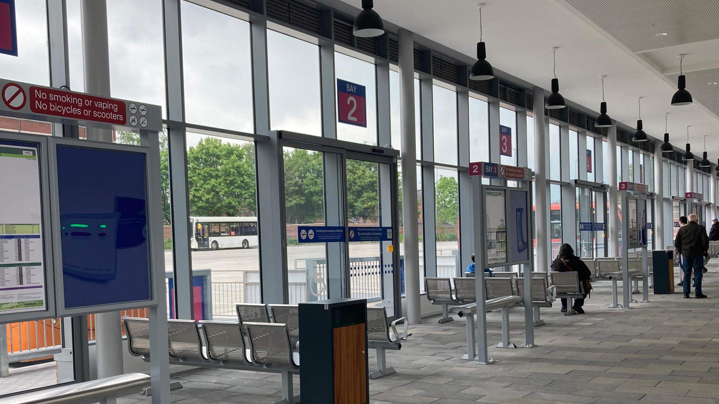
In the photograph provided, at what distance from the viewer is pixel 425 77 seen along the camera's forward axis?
1303cm

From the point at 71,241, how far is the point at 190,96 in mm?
5313

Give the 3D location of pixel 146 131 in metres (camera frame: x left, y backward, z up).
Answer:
(1.09, -3.75, 0.36)

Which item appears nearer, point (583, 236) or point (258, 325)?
point (258, 325)

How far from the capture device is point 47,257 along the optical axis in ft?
10.8

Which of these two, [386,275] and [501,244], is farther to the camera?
[386,275]

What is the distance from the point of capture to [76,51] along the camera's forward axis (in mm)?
7195

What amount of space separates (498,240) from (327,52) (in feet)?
13.9

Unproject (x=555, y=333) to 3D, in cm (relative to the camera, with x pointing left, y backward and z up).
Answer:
(-265, -999, -178)

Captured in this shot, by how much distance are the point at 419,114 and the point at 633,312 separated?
499 cm

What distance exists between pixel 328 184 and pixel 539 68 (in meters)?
6.11

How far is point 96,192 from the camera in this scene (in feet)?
11.6

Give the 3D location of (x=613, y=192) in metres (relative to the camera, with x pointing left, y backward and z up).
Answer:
(-7.58, -22.01, 0.27)

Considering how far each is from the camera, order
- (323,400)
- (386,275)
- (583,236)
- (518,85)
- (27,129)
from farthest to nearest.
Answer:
(583,236)
(518,85)
(386,275)
(27,129)
(323,400)

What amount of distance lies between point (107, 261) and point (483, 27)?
8.92 metres

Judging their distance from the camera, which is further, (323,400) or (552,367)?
(552,367)

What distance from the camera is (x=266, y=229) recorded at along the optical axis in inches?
371

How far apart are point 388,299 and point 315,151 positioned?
3.09 metres

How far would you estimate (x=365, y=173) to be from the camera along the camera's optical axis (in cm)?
1119

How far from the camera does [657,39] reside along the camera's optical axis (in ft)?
35.3

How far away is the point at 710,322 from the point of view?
34.8 ft

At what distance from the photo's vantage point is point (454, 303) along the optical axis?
1130cm

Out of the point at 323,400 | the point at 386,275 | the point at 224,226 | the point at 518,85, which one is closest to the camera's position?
the point at 323,400
